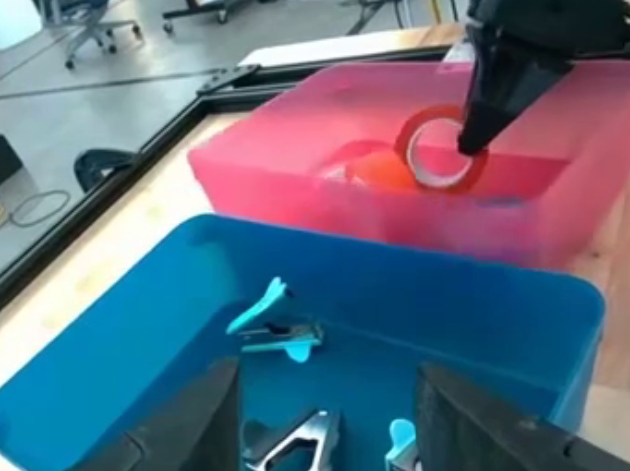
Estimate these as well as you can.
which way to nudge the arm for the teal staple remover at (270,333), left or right left
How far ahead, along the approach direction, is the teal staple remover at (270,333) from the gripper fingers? 241 mm
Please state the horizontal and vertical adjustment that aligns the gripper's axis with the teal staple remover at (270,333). left 13 mm, down 102 mm
